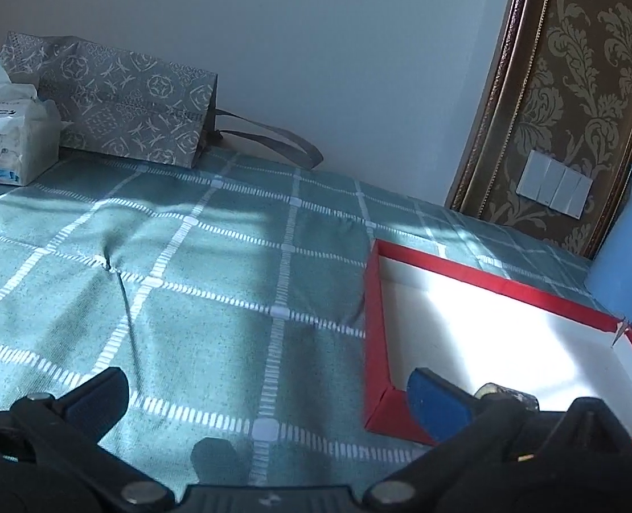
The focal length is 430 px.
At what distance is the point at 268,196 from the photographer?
46.9cm

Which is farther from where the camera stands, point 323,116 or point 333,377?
point 323,116

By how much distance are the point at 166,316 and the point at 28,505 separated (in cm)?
20.7

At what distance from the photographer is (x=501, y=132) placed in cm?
67.2

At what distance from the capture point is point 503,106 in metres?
0.65

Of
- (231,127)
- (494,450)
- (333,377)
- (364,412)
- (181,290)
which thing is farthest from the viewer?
(231,127)

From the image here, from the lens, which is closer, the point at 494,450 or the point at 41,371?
the point at 494,450

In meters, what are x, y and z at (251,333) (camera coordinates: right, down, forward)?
(-0.039, 0.047, 0.254)

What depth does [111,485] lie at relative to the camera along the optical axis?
0.185ft

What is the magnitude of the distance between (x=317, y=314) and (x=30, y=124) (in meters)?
0.31

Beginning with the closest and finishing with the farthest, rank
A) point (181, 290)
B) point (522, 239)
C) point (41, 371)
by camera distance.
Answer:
point (41, 371) → point (181, 290) → point (522, 239)

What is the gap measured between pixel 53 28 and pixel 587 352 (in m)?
0.98

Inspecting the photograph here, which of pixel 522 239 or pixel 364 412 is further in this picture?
pixel 522 239

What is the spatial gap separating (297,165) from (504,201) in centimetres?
40.4

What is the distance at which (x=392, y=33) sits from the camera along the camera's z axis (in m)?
0.66

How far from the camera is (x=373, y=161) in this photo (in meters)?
0.75

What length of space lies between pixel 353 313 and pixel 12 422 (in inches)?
10.24

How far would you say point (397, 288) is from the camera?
360 millimetres

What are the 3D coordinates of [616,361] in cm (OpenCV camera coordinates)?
(32.7, 10.8, 36.2)

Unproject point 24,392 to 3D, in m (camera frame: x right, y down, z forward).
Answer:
(-0.136, 0.064, 0.158)

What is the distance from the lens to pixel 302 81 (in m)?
0.69

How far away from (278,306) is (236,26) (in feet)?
1.87

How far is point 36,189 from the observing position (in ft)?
1.10
